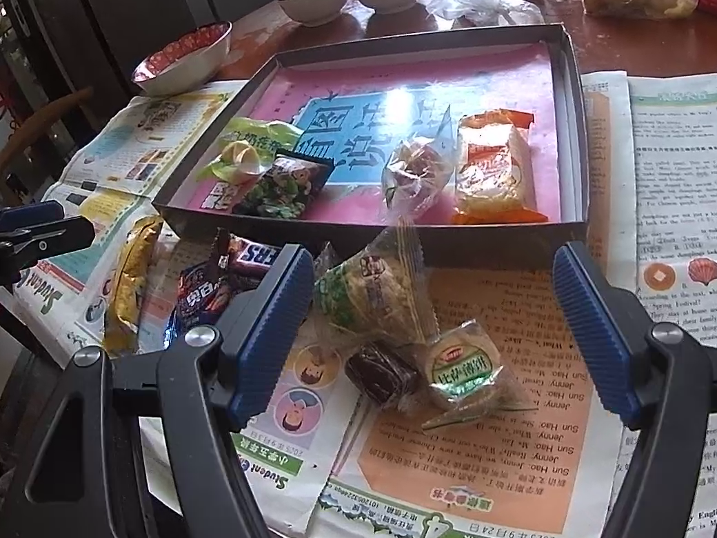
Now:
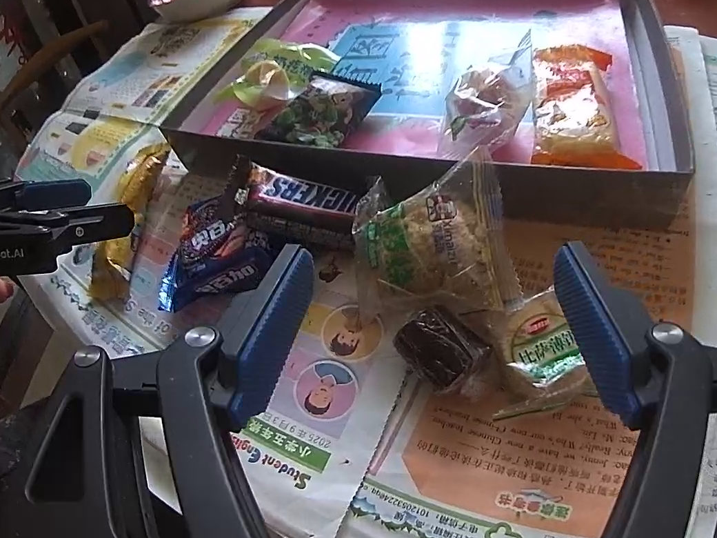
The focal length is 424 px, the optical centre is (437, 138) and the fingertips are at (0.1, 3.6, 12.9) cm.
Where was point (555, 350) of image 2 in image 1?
[466, 373]
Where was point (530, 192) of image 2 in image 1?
[448, 247]
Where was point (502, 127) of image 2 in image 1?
[424, 195]
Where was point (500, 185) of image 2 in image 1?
[421, 244]
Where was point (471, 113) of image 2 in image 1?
[400, 184]
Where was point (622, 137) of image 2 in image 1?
[537, 190]
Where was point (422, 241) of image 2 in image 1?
[359, 292]
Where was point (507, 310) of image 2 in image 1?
[427, 342]
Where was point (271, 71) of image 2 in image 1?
[242, 150]
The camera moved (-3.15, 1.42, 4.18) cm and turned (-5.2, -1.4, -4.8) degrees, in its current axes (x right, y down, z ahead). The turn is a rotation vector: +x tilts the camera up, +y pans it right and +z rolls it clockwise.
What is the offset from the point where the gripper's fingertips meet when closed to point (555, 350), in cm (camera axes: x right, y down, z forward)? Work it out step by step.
Same point in image 1: (466, 373)
Lens distortion: too large to triangulate
Estimated depth: about 12.9 cm
Right of the camera: about 4.1 cm
Down from the camera: about 7.3 cm
Offset = (right, down, depth) - fingertips = (4.1, 7.3, 12.9) - (0.1, 3.6, 12.9) = (4.0, 3.7, 0.0) cm
Is that point where the fingertips would close? no
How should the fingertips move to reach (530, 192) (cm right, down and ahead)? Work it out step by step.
Same point in image 1: (448, 247)
Lens distortion: small
Without the rotation = (448, 247) rotated by (5.2, 1.4, 4.8) degrees = (451, 208)
Shift in x = 451 - 530 = -79 px
Pixels from centre = 451 - 437 = 14 px
Depth = (focal length * move right - pixels from centre * move ahead) / shift = (424 * (-3.15) - 14 * 4.18) / (-79) = (-1335.6 - 58.52) / (-79) = -1394.12 / (-79) = 17.6 cm
Right of the camera = (x - centre x) * depth / focal length = (530 - 437) * 17.6 / 424 = 3.9 cm
Down from the camera = (y - centre y) * depth / focal length = (192 - 138) * 17.6 / 424 = 2.2 cm
Offset = (right, down, depth) - fingertips = (3.9, 2.2, 17.6) - (0.1, 3.6, 12.9) = (3.8, -1.4, 4.7) cm
Is that point where the fingertips would close? no
